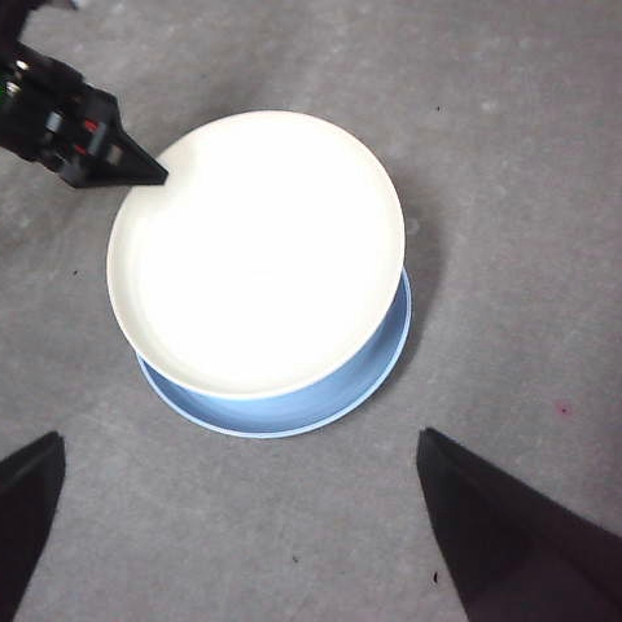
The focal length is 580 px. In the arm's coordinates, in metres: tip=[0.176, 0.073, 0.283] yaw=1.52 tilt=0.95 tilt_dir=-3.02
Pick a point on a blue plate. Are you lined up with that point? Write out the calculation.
Blue plate: pixel (301, 411)
Spot straight below the gripper: (339, 599)
Error right in the picture ~ -0.015 m
Error up in the picture ~ 0.111 m
Picture right, in the arm's axes = (cos(yaw), sin(yaw)) = (cos(1.52), sin(1.52)) = (0.051, 0.999)
Picture up, in the arm's axes = (-sin(yaw), cos(yaw)) = (-0.999, 0.051)
Move = error right * picture right + error up * picture up = -0.015 * (0.051, 0.999) + 0.111 * (-0.999, 0.051) = (-0.112, -0.009) m
Target = tip + move = (0.176, 0.073) + (-0.112, -0.009) = (0.064, 0.064) m
Length of the move = sqrt((-0.112)**2 + (-0.009)**2) = 0.112 m
Lined up (within 0.02 m)? 0.112 >= 0.02, so no
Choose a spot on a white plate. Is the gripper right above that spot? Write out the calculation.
White plate: pixel (254, 266)
Spot straight below the gripper: (339, 599)
Error right in the picture ~ -0.037 m
Error up in the picture ~ 0.199 m
Picture right, in the arm's axes = (cos(yaw), sin(yaw)) = (cos(1.52), sin(1.52)) = (0.051, 0.999)
Picture up, in the arm's axes = (-sin(yaw), cos(yaw)) = (-0.999, 0.051)
Move = error right * picture right + error up * picture up = -0.037 * (0.051, 0.999) + 0.199 * (-0.999, 0.051) = (-0.201, -0.027) m
Target = tip + move = (0.176, 0.073) + (-0.201, -0.027) = (-0.025, 0.046) m
Length of the move = sqrt((-0.201)**2 + (-0.027)**2) = 0.203 m
Lined up (within 0.02 m)? 0.203 >= 0.02, so no
